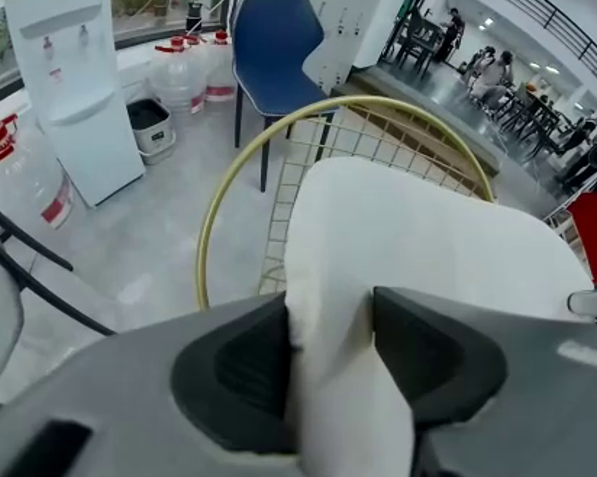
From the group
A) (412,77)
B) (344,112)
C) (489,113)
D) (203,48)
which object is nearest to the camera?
(203,48)

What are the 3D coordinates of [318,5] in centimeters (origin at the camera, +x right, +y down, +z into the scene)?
(6.1, -123.5, 75.9)

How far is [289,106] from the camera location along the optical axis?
74.0 cm

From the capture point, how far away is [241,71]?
777 mm

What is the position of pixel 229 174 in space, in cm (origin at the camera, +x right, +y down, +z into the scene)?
(-9.0, -7.9, 27.1)

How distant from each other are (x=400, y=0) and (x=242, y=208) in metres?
2.32

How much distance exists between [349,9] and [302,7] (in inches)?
24.86

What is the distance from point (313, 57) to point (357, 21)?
20.61 inches

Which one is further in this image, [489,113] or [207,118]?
[489,113]

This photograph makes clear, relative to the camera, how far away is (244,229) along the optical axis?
93.1cm

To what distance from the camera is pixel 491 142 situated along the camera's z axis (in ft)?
5.61

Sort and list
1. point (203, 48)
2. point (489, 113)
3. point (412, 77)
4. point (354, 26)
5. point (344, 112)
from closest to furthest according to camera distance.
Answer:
point (203, 48) < point (354, 26) < point (344, 112) < point (412, 77) < point (489, 113)

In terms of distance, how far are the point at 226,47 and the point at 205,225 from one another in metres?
1.14

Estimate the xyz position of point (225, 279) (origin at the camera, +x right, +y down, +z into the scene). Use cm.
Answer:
(-27.1, 15.5, 82.7)

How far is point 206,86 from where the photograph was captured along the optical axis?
93.8 cm

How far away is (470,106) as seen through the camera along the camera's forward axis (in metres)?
2.24

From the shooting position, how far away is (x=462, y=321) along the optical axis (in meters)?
0.06

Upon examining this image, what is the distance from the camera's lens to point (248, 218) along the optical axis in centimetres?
96.2

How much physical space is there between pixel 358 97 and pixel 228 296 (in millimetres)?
756

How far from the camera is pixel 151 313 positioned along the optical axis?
0.71 m

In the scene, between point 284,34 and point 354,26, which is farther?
point 354,26

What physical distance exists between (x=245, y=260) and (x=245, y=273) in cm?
5.3

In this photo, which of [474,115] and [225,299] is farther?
[474,115]
